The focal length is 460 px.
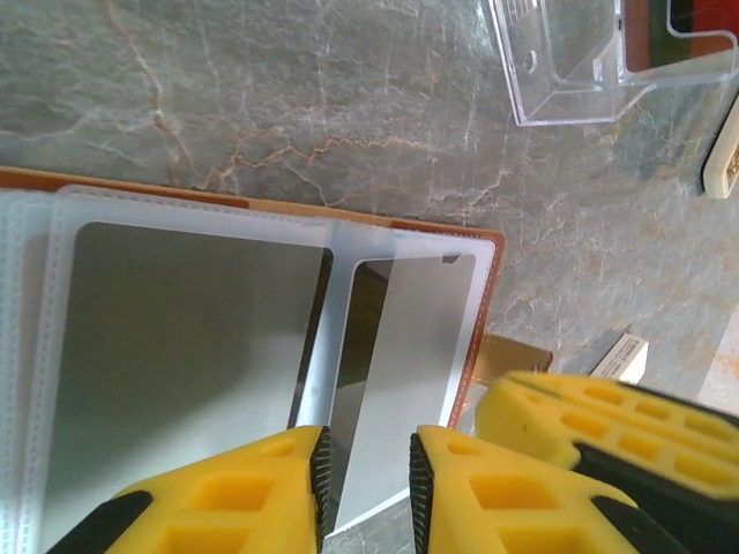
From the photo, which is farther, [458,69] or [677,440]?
[458,69]

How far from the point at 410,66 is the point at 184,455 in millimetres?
112

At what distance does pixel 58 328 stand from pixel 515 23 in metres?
0.151

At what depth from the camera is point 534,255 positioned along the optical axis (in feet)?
0.641

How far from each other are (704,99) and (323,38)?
11.00 inches

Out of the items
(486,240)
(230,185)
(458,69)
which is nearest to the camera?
(230,185)

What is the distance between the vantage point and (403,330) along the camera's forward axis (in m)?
0.131

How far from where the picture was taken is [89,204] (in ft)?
0.259

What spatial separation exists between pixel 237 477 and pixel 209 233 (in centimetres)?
4.5

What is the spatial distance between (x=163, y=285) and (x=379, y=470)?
0.091m

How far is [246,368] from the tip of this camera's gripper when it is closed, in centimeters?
3.2

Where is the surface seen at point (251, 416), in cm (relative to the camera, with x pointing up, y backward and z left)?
(-3.3, -10.7, 2.7)

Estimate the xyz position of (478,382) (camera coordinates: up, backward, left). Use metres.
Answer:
(-0.041, -0.176, -0.045)

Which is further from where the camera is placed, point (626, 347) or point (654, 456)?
point (626, 347)

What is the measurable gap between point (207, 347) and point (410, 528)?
0.148 metres

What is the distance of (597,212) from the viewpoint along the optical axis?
0.223 m

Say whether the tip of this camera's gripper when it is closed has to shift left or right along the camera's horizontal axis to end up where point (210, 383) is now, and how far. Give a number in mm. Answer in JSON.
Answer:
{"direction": "left", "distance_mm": 34}

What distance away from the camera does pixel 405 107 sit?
0.413ft

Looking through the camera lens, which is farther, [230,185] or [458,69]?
[458,69]

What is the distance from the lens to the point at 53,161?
0.079 meters

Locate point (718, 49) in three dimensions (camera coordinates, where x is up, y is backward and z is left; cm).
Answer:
(6.6, -13.0, -10.3)

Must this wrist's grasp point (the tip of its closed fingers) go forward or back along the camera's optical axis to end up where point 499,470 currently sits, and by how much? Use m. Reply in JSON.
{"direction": "back", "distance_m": 0.023}

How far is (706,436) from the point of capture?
0.365 ft

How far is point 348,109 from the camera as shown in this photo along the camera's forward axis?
0.374 ft

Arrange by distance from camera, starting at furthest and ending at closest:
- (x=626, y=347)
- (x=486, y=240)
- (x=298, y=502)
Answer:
1. (x=626, y=347)
2. (x=486, y=240)
3. (x=298, y=502)

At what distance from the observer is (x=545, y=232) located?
0.196 metres

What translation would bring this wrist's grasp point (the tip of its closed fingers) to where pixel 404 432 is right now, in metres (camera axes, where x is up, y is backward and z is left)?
(-0.015, -0.053, -0.012)
